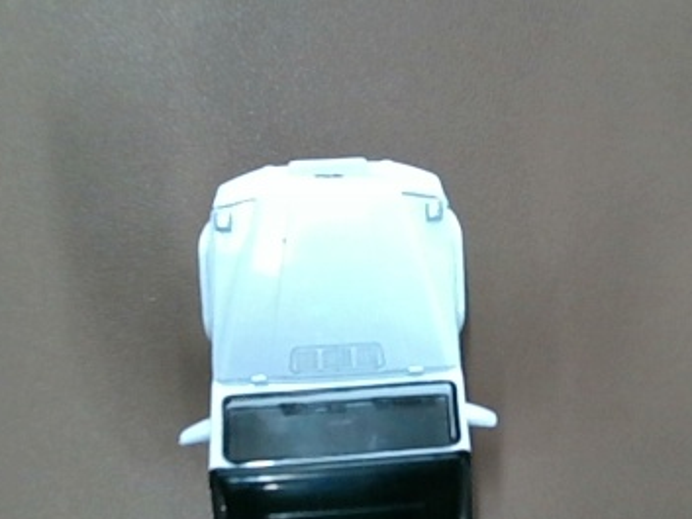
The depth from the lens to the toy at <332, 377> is 13.6 centimeters.
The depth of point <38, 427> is 17.2 centimeters.
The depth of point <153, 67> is 16.9 centimeters.
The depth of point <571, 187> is 17.2 centimeters.
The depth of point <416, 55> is 16.9 centimeters.
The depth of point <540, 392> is 17.4 centimeters.
